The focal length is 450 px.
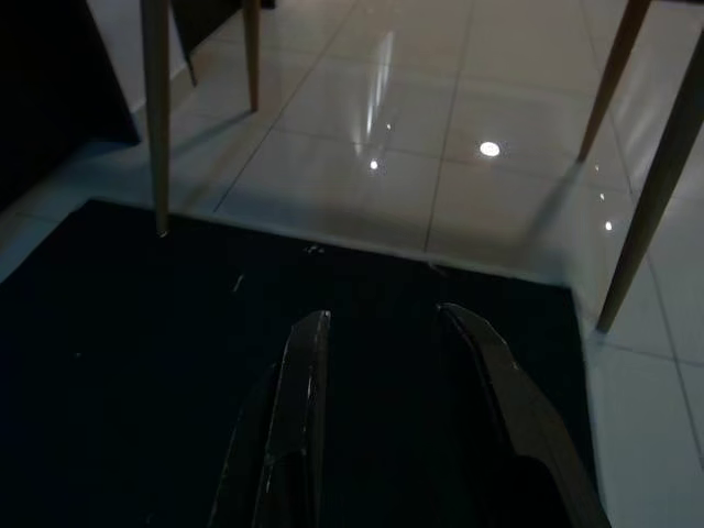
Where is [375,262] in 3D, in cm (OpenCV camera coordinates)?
(5.2, 0.8, 102.5)

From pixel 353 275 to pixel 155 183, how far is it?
0.471 metres

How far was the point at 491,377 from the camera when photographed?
78mm

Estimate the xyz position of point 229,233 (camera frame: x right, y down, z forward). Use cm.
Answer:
(-29.4, -6.0, 107.0)

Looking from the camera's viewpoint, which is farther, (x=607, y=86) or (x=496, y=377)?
(x=607, y=86)

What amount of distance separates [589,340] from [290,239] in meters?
0.680

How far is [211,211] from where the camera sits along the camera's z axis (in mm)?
1126

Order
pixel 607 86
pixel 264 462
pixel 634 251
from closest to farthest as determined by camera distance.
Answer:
pixel 264 462
pixel 634 251
pixel 607 86

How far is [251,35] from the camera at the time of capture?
1.201m

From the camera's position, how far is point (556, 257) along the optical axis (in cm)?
105.4

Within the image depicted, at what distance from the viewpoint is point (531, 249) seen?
42.14 inches

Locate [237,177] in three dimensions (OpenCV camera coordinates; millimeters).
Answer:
(-314, -220, 1215)

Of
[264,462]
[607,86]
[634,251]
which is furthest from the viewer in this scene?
[607,86]

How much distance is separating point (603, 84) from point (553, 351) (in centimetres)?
68.7

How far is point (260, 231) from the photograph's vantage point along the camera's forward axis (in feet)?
3.543

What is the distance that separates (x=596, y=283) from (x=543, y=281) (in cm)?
12.0

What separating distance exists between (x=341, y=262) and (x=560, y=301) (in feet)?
1.591

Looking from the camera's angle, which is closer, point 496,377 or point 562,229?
point 496,377

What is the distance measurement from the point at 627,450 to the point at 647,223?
0.394 metres

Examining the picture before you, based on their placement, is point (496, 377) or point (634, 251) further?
point (634, 251)

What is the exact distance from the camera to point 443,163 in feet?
4.212

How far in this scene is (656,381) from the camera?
864 millimetres

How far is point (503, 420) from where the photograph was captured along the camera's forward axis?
7.0cm
